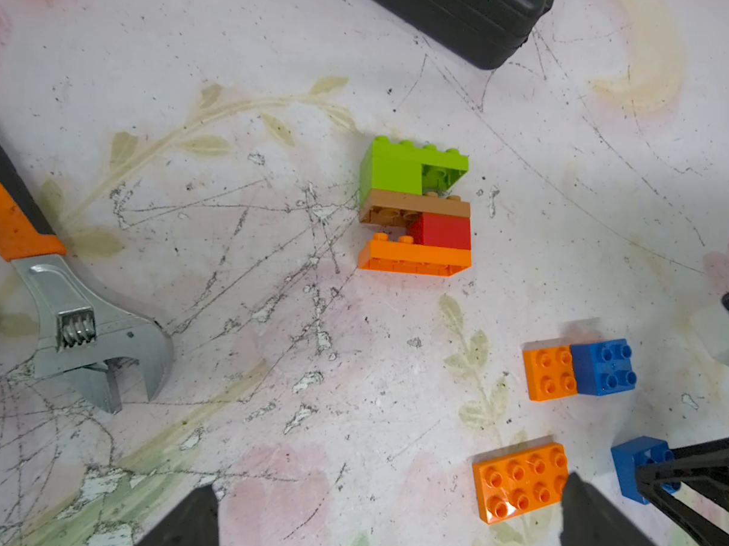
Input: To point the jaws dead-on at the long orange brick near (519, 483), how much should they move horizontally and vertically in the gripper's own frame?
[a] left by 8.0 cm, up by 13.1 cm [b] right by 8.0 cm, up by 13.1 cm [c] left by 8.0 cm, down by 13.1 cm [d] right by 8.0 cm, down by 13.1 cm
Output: d
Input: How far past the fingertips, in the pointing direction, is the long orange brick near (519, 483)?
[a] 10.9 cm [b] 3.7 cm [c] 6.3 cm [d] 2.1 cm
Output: a
